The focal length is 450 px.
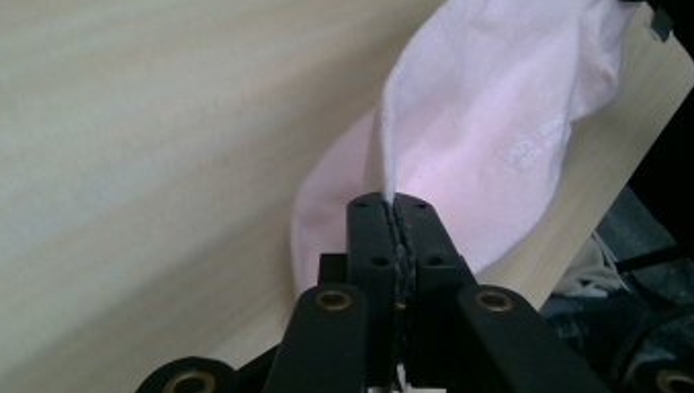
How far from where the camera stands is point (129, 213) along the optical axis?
0.14 m

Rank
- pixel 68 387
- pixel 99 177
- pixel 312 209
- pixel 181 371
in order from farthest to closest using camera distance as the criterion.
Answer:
1. pixel 312 209
2. pixel 99 177
3. pixel 68 387
4. pixel 181 371

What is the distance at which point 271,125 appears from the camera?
0.578 ft

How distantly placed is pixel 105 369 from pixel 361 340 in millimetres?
95

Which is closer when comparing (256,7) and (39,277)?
(39,277)

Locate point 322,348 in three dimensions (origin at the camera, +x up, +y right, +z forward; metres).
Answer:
(-0.021, -0.003, 0.060)

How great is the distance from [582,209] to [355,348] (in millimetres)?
225

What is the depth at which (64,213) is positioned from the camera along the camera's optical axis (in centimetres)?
13.2

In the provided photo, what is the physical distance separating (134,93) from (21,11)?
0.145 feet

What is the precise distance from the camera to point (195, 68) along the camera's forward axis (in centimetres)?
17.1

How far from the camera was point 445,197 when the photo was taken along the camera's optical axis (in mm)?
135

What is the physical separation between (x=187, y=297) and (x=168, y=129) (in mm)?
60

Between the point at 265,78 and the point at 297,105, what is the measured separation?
1.7 cm

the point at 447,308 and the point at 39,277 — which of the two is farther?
the point at 39,277

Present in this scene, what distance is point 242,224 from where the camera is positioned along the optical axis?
0.509ft

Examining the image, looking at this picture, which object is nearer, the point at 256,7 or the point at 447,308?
the point at 447,308

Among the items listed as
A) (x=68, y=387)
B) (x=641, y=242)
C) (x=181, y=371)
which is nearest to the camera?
(x=181, y=371)

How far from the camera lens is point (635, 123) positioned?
0.31 m

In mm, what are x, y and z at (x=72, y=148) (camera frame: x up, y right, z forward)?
(15, -87, 140)

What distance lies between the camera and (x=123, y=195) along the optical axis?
14.1 cm

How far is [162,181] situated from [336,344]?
0.360ft

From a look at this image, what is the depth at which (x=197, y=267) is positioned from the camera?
143 mm

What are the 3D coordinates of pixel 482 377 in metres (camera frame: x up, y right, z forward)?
(-0.025, 0.019, 0.061)
